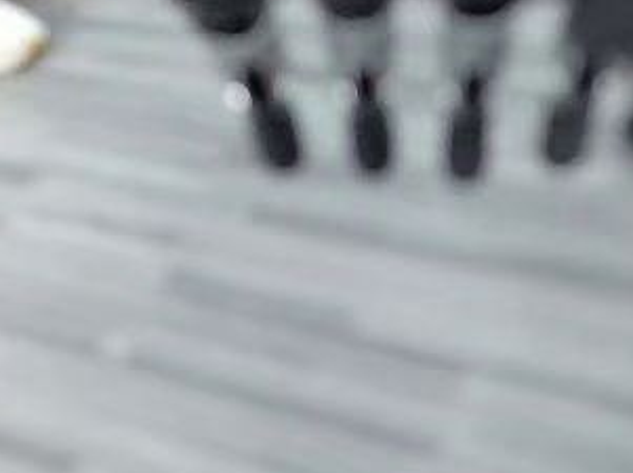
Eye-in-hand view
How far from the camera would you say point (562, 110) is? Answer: Around 14 centimeters.
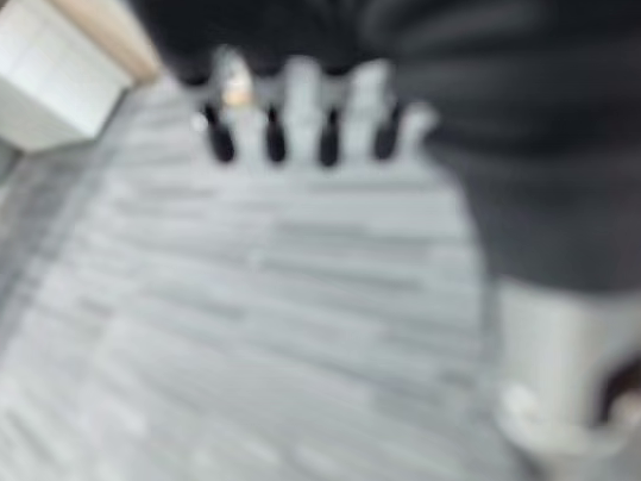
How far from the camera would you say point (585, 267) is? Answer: Around 8 centimeters.
